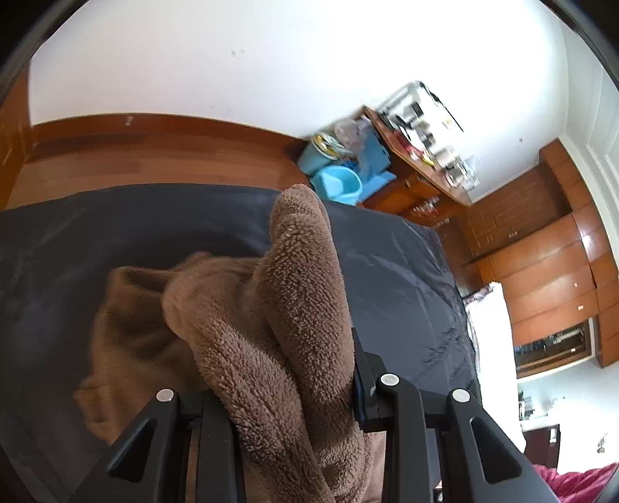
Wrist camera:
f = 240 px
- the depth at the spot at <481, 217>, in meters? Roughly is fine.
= 2.83
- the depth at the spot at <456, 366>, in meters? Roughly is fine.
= 0.51
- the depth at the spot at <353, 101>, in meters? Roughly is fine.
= 1.26
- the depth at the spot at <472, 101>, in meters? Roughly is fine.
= 1.21
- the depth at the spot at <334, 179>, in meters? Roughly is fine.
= 1.48
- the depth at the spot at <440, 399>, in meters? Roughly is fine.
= 0.06
